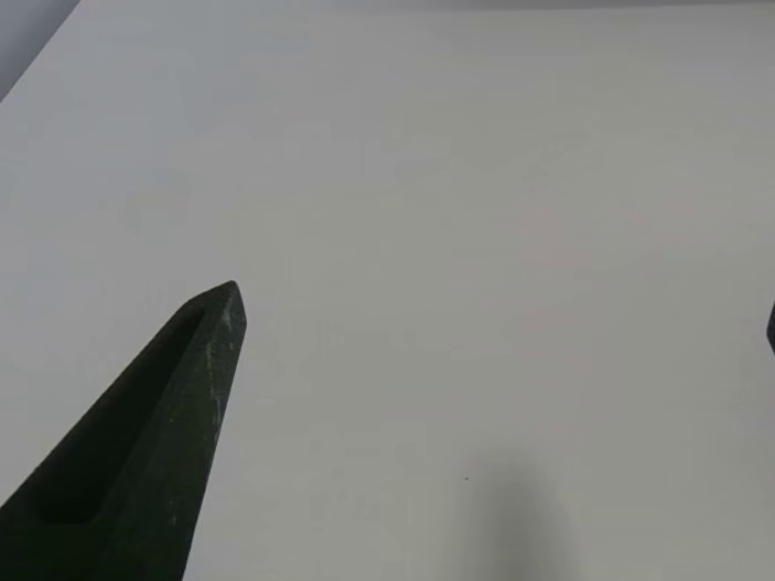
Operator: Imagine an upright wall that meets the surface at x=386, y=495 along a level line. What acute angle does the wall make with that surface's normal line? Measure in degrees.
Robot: Around 0°
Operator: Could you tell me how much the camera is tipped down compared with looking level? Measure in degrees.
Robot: Around 45°
